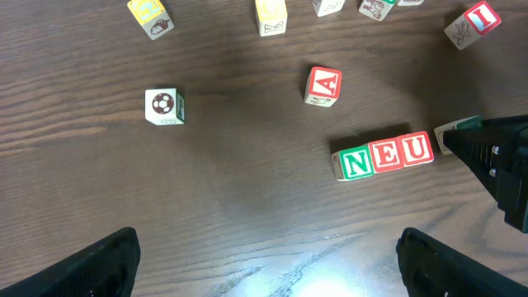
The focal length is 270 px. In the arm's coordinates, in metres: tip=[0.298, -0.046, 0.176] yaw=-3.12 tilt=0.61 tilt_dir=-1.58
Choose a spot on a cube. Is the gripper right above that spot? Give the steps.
Cube: pixel (163, 99)
Spot straight below the gripper: (261, 209)
Error right in the image: about -0.095 m
Error up in the image: about 0.105 m
Image right, in the arm's axes = (cos(yaw), sin(yaw)) = (cos(-3.12), sin(-3.12)) = (-1.000, -0.022)
Image up, in the arm's axes = (-sin(yaw), cos(yaw)) = (0.022, -1.000)
Move = error right * image right + error up * image up = -0.095 * (-1.000, -0.022) + 0.105 * (0.022, -1.000) = (0.097, -0.103) m
New position = tip + move = (0.298, -0.046) + (0.097, -0.103) = (0.395, -0.149) m
Length of the move = sqrt(0.097^2 + (-0.103)^2) = 0.141 m
Lined up (within 0.02 m)? 0.141 >= 0.02, so no
